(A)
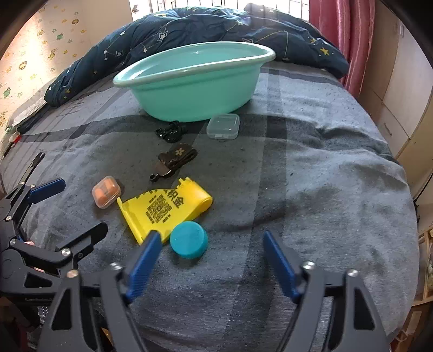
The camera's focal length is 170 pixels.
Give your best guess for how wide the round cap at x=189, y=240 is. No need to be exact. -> 0.03 m.
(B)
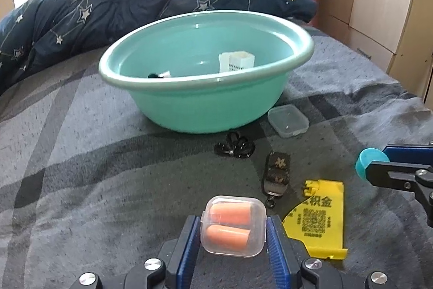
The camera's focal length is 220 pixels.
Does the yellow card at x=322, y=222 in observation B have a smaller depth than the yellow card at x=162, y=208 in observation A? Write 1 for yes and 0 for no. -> 0
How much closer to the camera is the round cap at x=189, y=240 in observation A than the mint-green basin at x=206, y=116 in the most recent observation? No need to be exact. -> 0.10 m.
